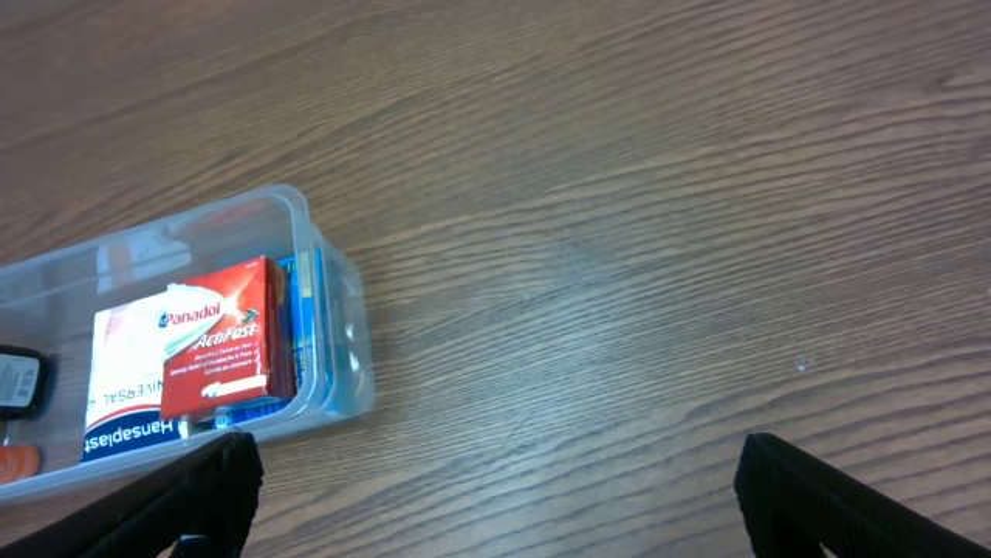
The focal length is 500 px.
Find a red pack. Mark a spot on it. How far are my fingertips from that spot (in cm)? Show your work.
Where the fingertips would meet: pixel (489, 461), depth ≈ 9.5 cm
Red pack: pixel (228, 349), depth ≈ 29.0 cm
Forward = object depth - fingertip depth = 29.0 - 9.5 = 19.5 cm
Right of the fingertips ≈ -15.2 cm
Down from the fingertips ≈ 0.7 cm
Distance = √(forward² + right² + down²) = √(19.5² + (-15.2)² + 0.7²) = 24.7 cm
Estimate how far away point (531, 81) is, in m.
0.40
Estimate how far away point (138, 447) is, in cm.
30.6
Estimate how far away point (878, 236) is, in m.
0.31
